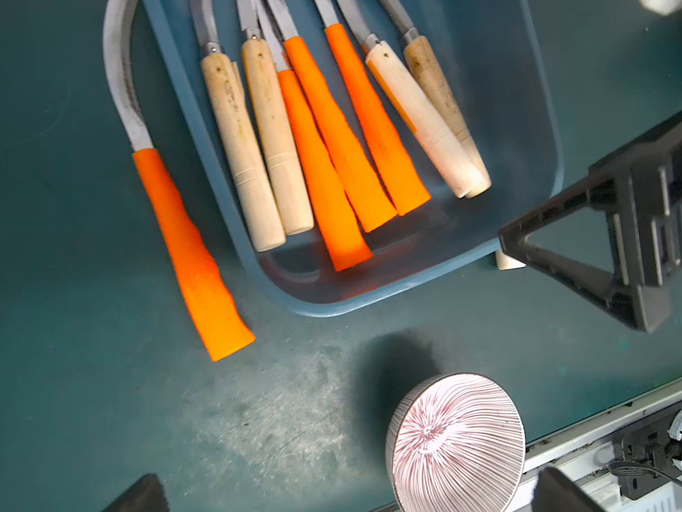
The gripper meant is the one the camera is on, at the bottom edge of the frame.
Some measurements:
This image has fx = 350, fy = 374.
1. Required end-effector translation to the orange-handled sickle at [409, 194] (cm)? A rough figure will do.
6 right, then 3 up, then 22 forward
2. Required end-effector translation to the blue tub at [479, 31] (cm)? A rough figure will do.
11 right, then 14 up, then 26 forward
